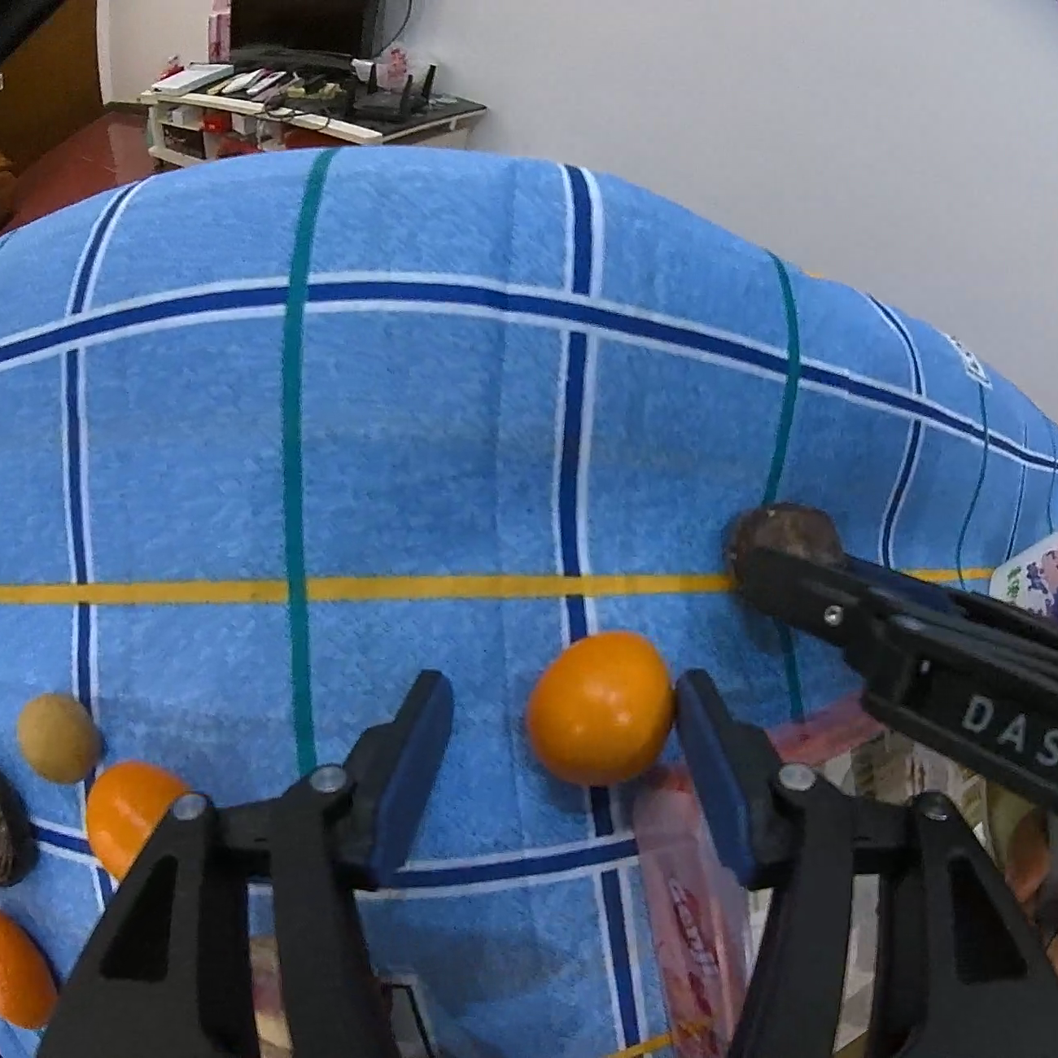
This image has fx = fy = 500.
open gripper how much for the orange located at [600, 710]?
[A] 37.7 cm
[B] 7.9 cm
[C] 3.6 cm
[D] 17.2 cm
[C] 3.6 cm
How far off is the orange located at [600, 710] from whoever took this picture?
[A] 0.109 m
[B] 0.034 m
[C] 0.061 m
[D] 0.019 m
[A] 0.109 m
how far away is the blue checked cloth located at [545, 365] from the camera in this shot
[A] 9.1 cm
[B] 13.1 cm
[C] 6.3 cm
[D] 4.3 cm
[B] 13.1 cm
